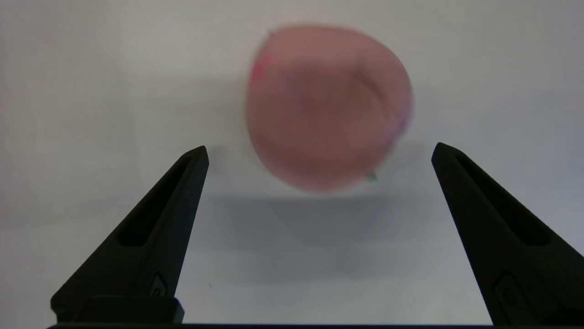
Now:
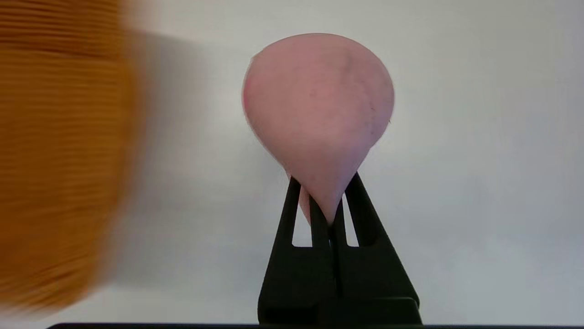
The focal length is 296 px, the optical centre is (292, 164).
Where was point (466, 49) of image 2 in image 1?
out of view
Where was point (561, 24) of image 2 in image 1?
out of view
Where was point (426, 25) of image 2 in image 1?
out of view
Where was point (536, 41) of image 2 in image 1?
out of view
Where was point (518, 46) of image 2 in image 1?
out of view
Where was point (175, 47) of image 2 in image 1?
out of view
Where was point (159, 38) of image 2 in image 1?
out of view
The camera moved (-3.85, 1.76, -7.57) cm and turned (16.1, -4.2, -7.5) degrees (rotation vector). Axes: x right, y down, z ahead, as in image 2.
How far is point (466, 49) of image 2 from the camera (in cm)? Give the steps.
Same point in image 1: out of view, so can't triangulate
Estimated depth ≈ 28.5 cm
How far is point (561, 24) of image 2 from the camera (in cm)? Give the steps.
Same point in image 1: out of view, so can't triangulate
Estimated depth ≈ 29.0 cm
